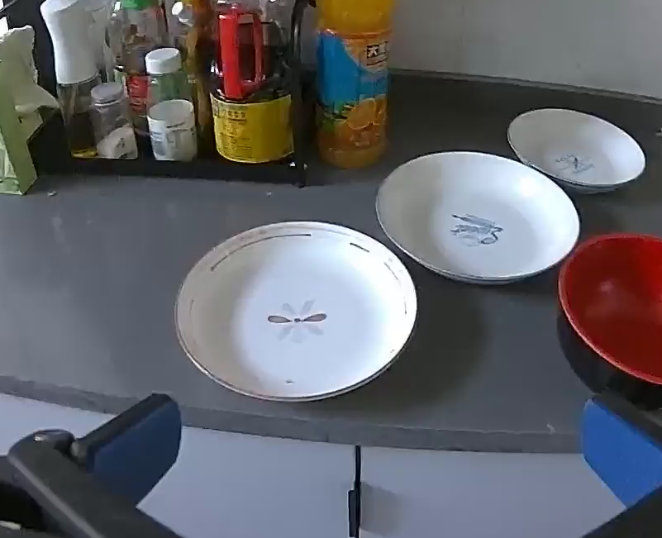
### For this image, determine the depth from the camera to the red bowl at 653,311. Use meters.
roughly 0.493m

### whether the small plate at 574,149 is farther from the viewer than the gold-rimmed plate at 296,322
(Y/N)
Y

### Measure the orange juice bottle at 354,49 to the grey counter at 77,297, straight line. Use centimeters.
roughly 36.7cm

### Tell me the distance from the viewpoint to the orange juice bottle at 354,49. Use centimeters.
roughly 59.6cm

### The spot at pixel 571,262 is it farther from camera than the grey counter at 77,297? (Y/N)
N

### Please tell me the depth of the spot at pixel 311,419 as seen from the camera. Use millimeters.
roughly 463mm

